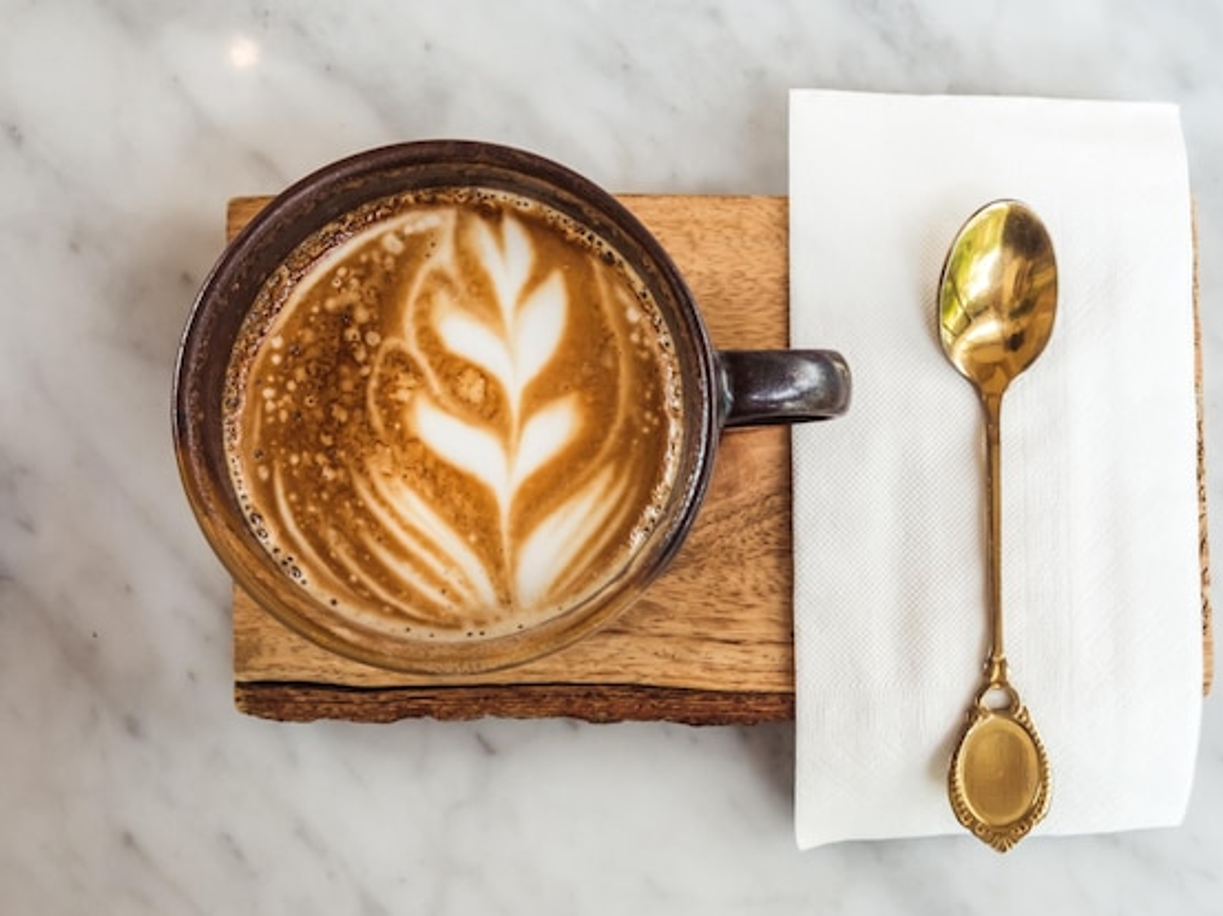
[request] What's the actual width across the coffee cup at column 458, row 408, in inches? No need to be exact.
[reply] 4 inches.
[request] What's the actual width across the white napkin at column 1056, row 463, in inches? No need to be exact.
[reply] 3 inches.
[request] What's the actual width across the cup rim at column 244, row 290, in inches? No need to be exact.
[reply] 4 inches.
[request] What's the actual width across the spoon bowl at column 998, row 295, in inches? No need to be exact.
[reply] 1 inch.
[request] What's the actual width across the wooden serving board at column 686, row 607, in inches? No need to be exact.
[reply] 5 inches.
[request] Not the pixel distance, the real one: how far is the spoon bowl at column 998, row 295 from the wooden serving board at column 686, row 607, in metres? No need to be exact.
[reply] 0.09 metres.
